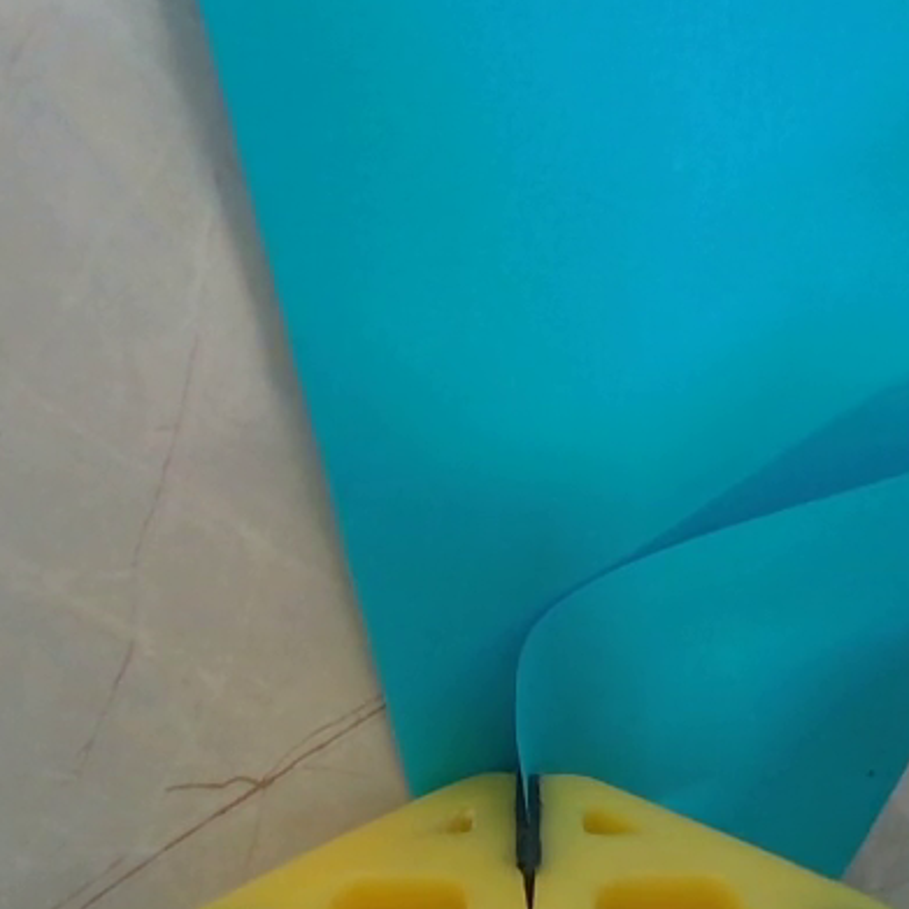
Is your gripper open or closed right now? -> Closed, pinching the sheet
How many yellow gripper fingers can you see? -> Two
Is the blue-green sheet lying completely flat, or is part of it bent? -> Part of it is bent, with its lower right portion curled over.
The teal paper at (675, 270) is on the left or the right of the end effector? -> Right.
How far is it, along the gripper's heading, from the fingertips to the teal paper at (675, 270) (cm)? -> 1.8 cm.
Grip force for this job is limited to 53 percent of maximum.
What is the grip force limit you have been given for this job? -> The grip force limit is 53 percent of maximum.
